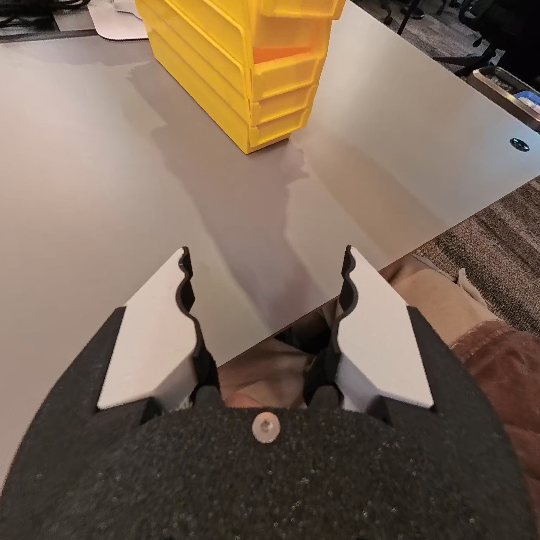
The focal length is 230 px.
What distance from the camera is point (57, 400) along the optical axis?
58mm

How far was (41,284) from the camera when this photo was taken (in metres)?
0.206

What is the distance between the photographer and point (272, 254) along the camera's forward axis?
250 mm

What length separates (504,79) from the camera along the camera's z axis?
112.5 centimetres

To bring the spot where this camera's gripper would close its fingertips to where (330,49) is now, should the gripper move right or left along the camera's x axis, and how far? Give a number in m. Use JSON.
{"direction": "right", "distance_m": 0.126}

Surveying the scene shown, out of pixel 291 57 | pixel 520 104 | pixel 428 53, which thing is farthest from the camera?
pixel 428 53

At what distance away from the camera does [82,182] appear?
0.258 meters

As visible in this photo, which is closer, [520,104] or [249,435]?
[249,435]

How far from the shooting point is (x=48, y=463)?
4.7 cm

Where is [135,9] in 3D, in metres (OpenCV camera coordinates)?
(-0.252, -0.489, 0.426)

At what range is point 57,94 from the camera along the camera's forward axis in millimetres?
313

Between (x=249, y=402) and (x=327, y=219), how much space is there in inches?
8.77

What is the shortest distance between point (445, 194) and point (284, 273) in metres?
0.276

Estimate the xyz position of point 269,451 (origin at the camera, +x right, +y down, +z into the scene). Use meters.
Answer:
(0.000, 0.037, 0.046)

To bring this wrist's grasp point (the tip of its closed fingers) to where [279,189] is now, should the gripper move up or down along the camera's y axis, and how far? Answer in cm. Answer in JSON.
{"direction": "up", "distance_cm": 8.9}

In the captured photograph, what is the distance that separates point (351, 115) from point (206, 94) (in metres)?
0.237

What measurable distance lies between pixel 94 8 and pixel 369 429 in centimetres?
71.9

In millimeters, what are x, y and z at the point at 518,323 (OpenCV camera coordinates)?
(1073, 229, 977)

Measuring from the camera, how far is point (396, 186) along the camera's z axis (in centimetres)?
32.0

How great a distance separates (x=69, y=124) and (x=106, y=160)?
0.084 metres

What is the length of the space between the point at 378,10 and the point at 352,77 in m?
3.112

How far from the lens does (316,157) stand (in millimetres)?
326

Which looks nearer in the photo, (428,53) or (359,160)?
(359,160)

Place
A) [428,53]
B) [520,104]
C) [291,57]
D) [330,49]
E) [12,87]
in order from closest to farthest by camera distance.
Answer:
[291,57] → [12,87] → [330,49] → [520,104] → [428,53]

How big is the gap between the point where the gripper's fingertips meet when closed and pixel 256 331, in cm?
9.4

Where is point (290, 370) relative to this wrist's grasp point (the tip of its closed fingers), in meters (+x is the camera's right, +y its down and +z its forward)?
(0.023, 0.129, 0.105)
